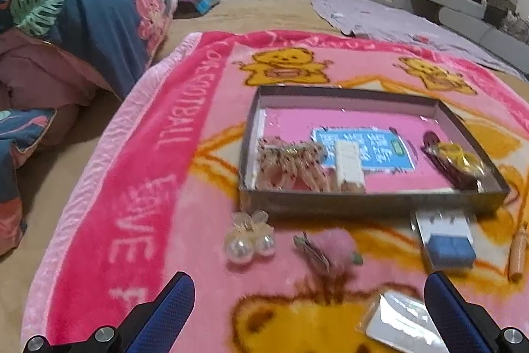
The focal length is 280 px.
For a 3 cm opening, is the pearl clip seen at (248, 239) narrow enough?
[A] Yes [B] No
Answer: [B]
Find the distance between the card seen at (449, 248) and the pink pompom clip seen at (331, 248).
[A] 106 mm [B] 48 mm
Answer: [A]
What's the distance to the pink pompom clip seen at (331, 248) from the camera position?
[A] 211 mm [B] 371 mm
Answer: [A]
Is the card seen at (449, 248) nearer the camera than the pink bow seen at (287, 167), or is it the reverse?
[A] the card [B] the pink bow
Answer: [A]
